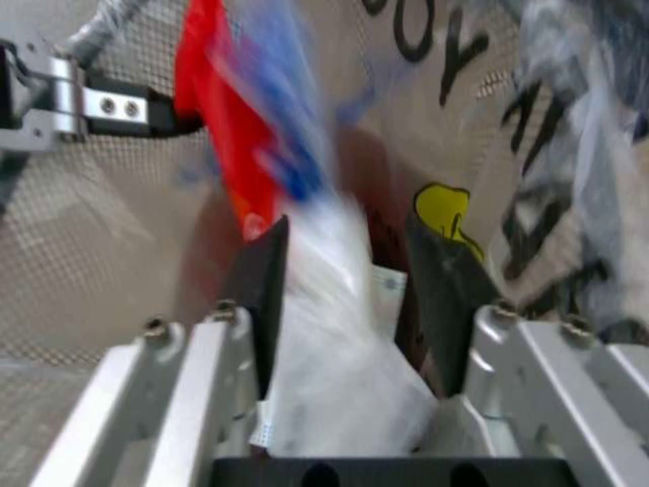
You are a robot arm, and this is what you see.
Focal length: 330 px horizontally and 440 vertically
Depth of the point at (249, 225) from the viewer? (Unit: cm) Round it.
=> 17 cm
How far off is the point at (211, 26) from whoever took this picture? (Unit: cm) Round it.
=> 16 cm
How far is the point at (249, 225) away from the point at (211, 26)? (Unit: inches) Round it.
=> 3 in
